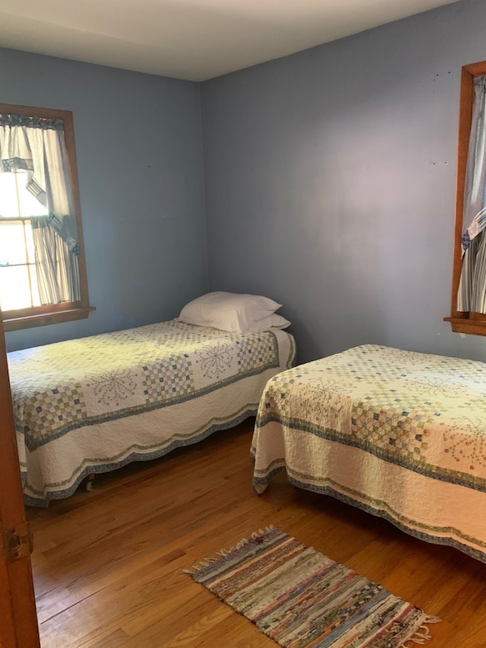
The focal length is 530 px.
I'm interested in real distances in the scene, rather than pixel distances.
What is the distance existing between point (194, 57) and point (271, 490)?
2701 millimetres

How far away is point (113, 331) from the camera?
378cm

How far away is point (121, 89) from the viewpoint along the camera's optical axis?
3.62 m

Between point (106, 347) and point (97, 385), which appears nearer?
point (97, 385)

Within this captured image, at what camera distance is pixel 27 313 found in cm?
336

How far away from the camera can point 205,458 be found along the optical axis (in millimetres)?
3131

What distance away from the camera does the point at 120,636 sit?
1809mm

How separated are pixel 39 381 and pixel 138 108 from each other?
212cm

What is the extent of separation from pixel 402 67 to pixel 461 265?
44.8 inches

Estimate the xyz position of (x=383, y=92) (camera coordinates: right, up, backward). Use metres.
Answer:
(0.80, 1.32, -3.01)

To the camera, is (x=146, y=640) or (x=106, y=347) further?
(x=106, y=347)

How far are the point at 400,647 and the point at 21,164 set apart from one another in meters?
3.09

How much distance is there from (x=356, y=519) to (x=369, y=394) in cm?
60

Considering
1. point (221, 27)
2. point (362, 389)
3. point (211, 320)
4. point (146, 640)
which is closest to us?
point (146, 640)

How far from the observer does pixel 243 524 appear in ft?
7.98

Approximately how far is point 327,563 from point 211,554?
48 centimetres

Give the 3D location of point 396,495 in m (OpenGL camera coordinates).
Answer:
(0.63, -0.70, -2.19)

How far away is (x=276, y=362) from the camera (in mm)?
3566

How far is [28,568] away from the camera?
0.76 meters

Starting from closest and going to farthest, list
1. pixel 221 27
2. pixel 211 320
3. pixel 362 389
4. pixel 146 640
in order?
1. pixel 146 640
2. pixel 362 389
3. pixel 221 27
4. pixel 211 320

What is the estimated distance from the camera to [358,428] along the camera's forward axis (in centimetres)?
229

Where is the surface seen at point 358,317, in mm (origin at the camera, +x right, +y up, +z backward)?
(728, 43, -3366)

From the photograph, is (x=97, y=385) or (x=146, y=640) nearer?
(x=146, y=640)
